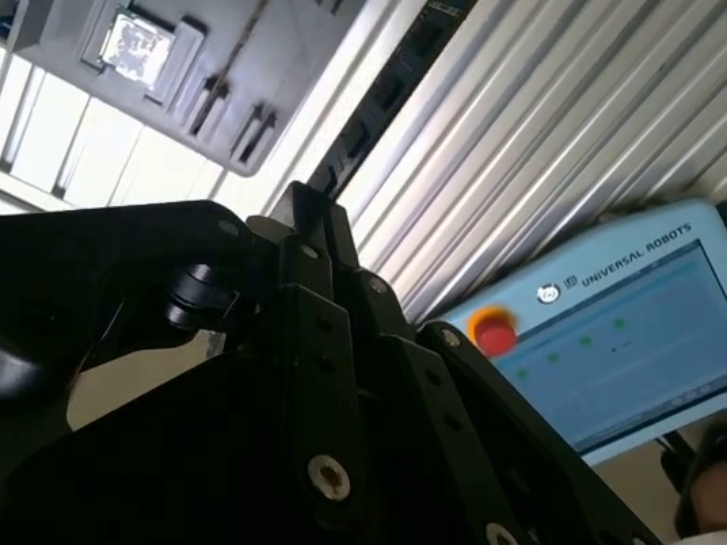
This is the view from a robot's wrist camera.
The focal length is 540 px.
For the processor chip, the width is 3.8 centimetres.
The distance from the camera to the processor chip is 32.2 centimetres.
